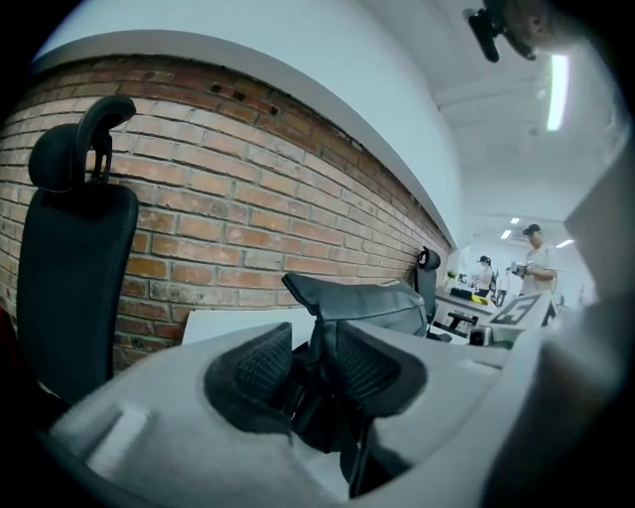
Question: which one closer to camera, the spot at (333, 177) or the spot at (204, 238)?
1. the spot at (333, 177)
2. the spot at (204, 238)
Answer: 2

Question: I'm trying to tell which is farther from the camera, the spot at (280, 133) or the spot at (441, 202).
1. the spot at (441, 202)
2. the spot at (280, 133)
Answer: 1

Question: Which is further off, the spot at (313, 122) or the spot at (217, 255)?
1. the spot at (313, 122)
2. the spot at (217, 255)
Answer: 1

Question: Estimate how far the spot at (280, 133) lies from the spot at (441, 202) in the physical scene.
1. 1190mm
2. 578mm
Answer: 1

